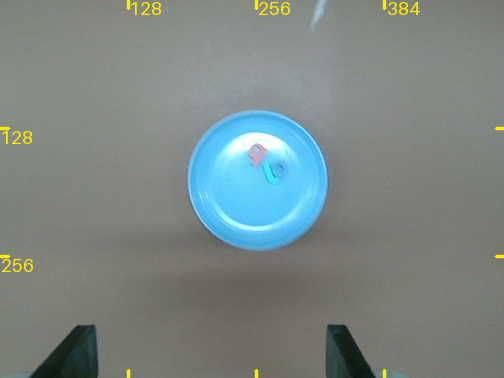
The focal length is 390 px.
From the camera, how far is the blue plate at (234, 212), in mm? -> That's 573 millimeters.
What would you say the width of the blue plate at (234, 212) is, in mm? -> About 202 millimeters.
